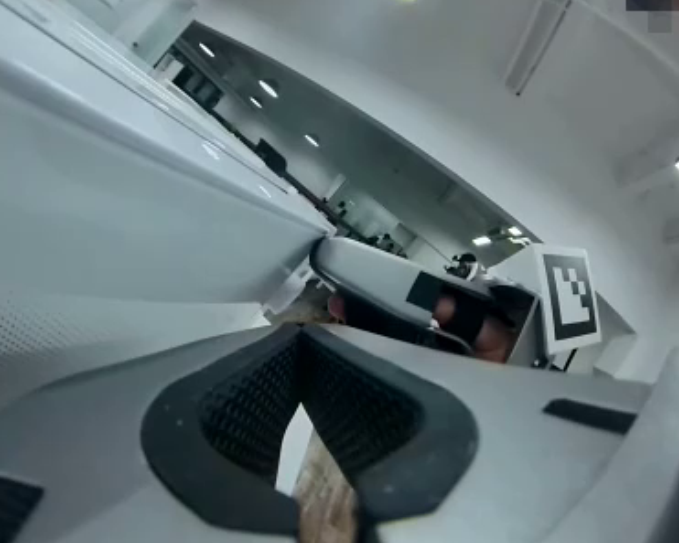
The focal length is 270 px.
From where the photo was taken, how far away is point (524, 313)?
0.150 m

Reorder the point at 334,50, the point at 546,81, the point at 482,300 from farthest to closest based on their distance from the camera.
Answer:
the point at 334,50, the point at 546,81, the point at 482,300

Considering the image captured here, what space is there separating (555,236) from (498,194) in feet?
2.618

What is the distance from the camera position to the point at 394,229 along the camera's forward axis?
474.8 cm

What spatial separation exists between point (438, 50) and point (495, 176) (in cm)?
165.4

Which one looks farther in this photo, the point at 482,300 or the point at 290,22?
the point at 290,22

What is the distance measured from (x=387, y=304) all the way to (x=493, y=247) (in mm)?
5183

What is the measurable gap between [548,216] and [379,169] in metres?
2.595

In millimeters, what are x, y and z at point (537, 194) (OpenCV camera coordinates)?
(2198, -713, 2709)

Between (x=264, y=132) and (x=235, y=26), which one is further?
(x=264, y=132)

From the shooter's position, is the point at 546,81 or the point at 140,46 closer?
the point at 546,81

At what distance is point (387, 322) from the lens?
17.5 centimetres

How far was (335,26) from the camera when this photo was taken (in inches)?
109.51

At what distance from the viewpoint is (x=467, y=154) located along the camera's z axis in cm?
280.1

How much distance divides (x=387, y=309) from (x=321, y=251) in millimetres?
51

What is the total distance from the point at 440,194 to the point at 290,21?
11.937 feet

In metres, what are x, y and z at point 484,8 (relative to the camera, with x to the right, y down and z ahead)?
(1.587, -2.451, 1.829)

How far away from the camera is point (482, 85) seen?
256.2 cm

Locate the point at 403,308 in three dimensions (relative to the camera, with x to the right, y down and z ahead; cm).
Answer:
(3.4, 2.0, 15.4)

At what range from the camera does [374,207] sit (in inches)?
184.58

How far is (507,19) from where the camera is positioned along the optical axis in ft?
5.896

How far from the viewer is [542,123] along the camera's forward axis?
2.503 m

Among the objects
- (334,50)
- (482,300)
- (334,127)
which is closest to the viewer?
(482,300)
